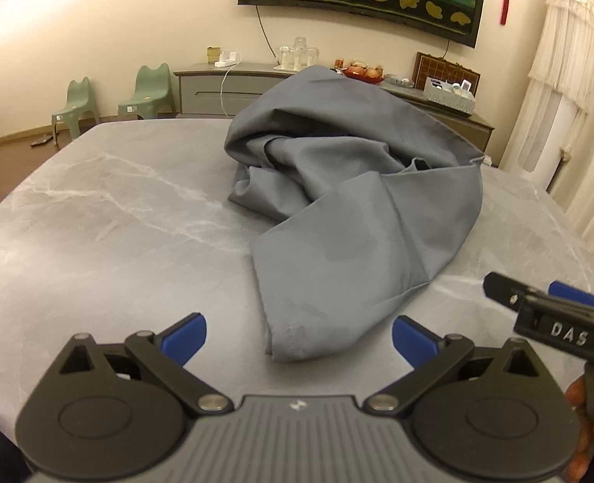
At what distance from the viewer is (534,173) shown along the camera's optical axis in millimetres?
1319

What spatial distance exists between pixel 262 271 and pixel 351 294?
0.282 ft

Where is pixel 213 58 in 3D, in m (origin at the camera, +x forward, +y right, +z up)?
(1.525, -0.530, 1.174)

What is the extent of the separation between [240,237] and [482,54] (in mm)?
1976

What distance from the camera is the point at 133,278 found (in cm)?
27.3

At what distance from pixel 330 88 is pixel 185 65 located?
70.63 inches

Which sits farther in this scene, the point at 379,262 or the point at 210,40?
the point at 210,40

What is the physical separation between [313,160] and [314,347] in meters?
0.197

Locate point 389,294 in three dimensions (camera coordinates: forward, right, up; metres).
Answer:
(0.235, 0.079, -0.044)

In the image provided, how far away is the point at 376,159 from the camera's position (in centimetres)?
31.7

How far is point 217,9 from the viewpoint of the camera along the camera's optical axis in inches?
52.93

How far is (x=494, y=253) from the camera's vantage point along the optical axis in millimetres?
372

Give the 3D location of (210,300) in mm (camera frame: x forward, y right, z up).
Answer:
(265, -83, -56)

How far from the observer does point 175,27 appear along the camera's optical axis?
1.422 meters

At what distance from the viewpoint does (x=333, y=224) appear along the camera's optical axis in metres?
0.270

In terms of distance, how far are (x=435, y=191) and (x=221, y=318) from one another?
26.2cm

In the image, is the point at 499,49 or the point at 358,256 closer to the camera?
the point at 358,256

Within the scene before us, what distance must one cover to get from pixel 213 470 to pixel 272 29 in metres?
1.942

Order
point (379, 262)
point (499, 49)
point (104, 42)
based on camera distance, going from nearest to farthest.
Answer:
1. point (379, 262)
2. point (499, 49)
3. point (104, 42)

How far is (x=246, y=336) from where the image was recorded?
240mm

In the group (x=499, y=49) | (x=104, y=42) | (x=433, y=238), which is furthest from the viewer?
(x=104, y=42)

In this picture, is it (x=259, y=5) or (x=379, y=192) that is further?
(x=259, y=5)

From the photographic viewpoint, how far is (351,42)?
1429mm
